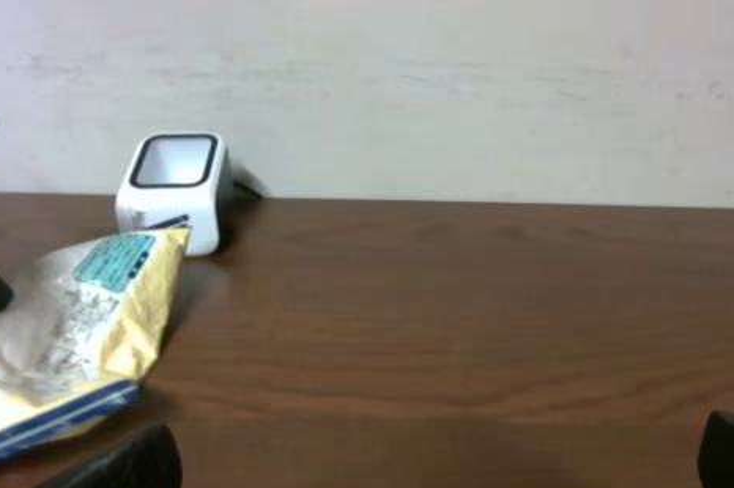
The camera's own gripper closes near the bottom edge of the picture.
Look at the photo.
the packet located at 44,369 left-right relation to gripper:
Left
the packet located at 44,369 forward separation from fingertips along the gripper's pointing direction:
176 mm
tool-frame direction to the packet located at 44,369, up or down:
Down
